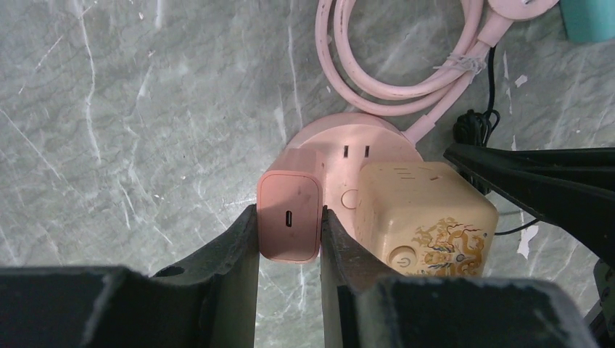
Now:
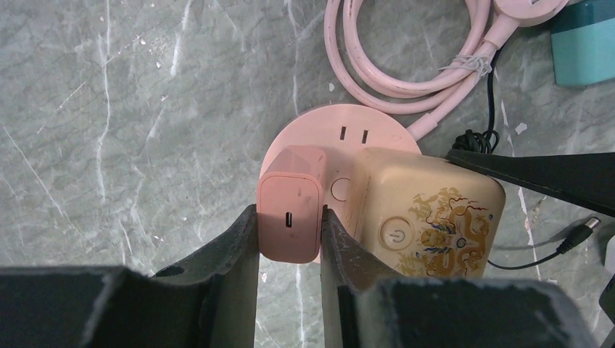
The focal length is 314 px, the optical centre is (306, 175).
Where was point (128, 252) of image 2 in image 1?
[130, 211]
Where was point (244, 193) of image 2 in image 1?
[241, 151]
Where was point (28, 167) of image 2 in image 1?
[15, 130]
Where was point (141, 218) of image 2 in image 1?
[139, 178]
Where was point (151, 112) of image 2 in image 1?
[138, 68]
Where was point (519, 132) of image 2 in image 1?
[519, 84]
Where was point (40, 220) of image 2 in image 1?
[38, 183]
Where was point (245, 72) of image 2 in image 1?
[236, 23]
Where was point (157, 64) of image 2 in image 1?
[140, 15]
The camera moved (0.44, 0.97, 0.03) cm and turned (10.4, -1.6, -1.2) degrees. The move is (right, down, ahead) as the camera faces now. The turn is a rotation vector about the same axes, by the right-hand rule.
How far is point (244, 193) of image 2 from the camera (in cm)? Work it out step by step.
In image 1: (241, 151)
Lens distortion: small
Corrected for the turn = (241, 151) rotated by (-10.4, 1.6, 1.2) degrees = (250, 207)
Disparity in y = 207 - 193 = 14 px
Pixels from centre = 207 - 175 = 32 px
Depth = (focal length * move down - pixels from centre * move ahead) / disparity = (314 * 0.97 - 32 * 0.03) / 14 = (304.58 - 0.96) / 14 = 303.62 / 14 = 21.7 cm
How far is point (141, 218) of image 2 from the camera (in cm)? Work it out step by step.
In image 1: (139, 178)
Lens distortion: small
Corrected for the turn = (139, 178) rotated by (-10.4, 1.6, 1.2) degrees = (147, 232)
Disparity in y = 232 - 218 = 14 px
Pixels from centre = 232 - 175 = 57 px
Depth = (focal length * move down - pixels from centre * move ahead) / disparity = (314 * 0.97 - 57 * 0.03) / 14 = (304.58 - 1.71) / 14 = 302.87 / 14 = 21.6 cm
